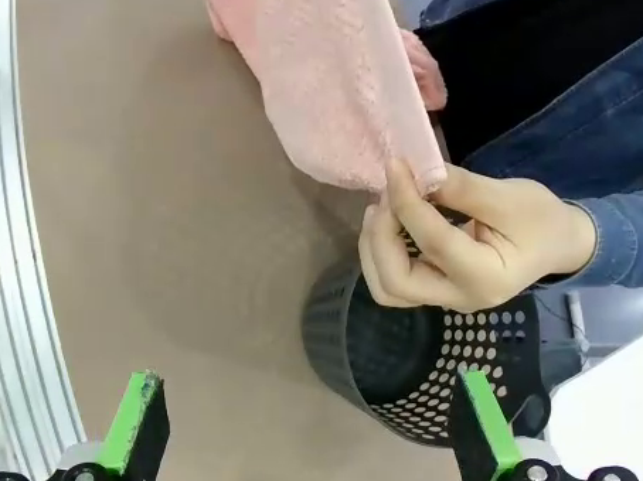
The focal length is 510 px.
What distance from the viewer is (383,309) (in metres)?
0.689

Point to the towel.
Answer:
[323,44]

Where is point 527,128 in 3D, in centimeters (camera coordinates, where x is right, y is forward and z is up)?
(26.8, 61.8, 14.5)

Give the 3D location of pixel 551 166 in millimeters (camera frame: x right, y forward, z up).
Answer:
(299, 615, 97)

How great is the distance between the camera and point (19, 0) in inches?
22.38

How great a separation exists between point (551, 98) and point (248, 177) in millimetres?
402

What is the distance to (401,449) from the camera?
2.231 feet

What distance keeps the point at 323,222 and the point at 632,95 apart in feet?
1.391

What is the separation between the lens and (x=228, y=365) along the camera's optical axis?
61.0cm

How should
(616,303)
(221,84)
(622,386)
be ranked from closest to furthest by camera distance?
(221,84) → (622,386) → (616,303)

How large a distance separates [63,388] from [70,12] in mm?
533

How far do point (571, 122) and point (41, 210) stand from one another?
2.132ft

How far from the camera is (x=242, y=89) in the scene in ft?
2.196

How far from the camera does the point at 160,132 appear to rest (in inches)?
24.44

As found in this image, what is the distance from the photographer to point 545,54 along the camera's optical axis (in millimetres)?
570

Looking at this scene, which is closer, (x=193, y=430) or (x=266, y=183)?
(x=193, y=430)

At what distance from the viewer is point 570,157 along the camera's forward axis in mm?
587

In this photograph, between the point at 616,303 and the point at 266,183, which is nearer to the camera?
the point at 266,183
